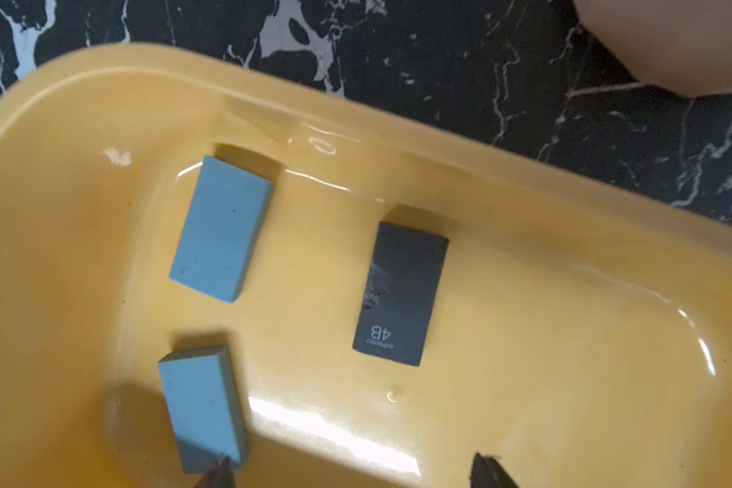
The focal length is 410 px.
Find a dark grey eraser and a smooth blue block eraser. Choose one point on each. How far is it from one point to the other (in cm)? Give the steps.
Dark grey eraser: at (408, 252), depth ≈ 14.1 cm
Smooth blue block eraser: at (229, 204), depth ≈ 14.1 cm
Difference in the image plane ≈ 6.3 cm
Depth difference = 14.1 − 14.1 = 0.0 cm
Straight-line distance = √(difference in the image plane² + depth difference²) = √(6.3² + 0.0²) = 6.3 cm
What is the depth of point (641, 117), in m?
0.140
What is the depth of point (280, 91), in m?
0.084
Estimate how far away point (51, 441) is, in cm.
13.0
